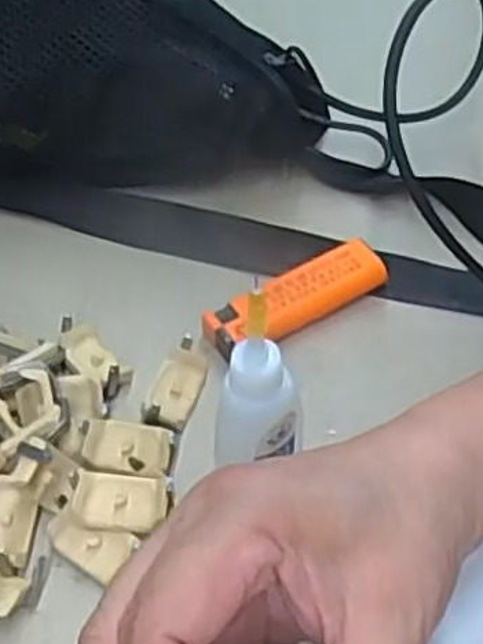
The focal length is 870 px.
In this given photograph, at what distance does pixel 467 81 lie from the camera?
42.5 cm

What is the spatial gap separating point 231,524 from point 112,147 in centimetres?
22.5

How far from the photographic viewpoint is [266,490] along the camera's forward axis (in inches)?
8.80

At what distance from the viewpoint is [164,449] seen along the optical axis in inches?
12.62

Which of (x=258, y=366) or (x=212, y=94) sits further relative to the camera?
(x=212, y=94)

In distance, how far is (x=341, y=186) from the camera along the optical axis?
16.59 inches

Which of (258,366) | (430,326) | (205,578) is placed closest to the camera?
(205,578)

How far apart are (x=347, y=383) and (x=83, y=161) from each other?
0.156 m

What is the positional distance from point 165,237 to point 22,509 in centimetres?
14.7

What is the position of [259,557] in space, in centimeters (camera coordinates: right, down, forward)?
(0.4, 5.6, 21.6)

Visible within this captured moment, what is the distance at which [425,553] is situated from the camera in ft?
0.763

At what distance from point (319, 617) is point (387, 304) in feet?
0.583

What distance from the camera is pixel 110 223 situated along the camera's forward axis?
40.3 centimetres

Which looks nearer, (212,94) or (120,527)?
(120,527)

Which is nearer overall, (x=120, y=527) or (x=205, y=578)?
(x=205, y=578)

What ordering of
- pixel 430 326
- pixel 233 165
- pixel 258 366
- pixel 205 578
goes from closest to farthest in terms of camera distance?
pixel 205 578 → pixel 258 366 → pixel 430 326 → pixel 233 165

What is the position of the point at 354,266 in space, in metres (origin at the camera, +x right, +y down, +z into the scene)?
(0.048, -0.024, 0.374)

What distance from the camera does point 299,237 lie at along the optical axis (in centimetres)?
39.4

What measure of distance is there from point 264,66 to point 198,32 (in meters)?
0.035

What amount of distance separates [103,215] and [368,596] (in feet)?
0.768

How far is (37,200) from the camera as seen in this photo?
40.3 cm

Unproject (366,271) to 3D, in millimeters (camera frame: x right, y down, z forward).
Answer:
(53, -22, 373)

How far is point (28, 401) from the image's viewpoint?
0.334 metres
